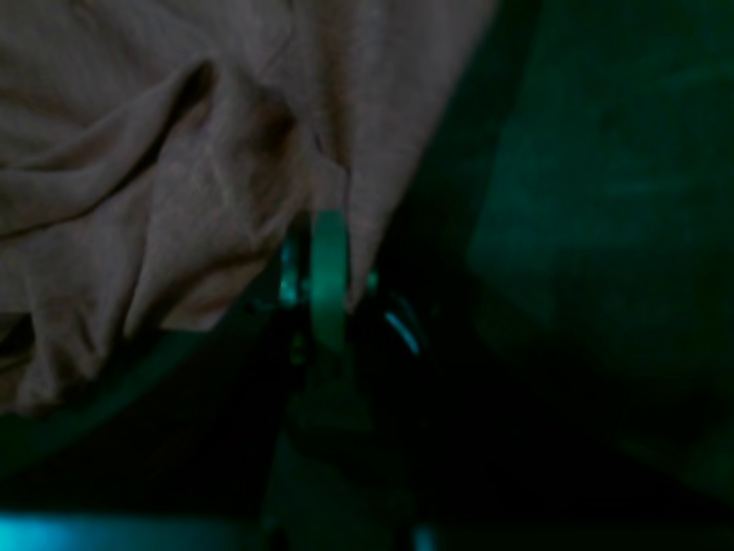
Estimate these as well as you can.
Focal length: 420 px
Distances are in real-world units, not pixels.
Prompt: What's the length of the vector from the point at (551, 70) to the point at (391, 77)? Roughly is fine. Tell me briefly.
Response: approx 4 centimetres

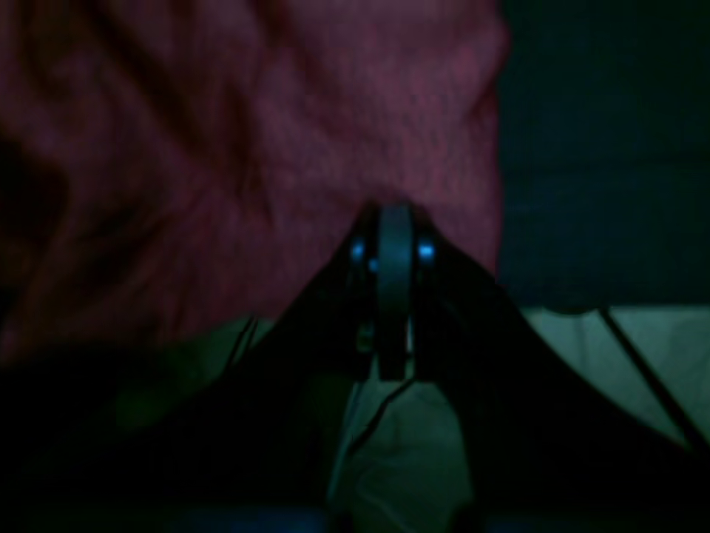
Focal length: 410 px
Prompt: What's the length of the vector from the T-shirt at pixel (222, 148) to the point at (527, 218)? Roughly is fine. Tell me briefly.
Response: approx 11 centimetres

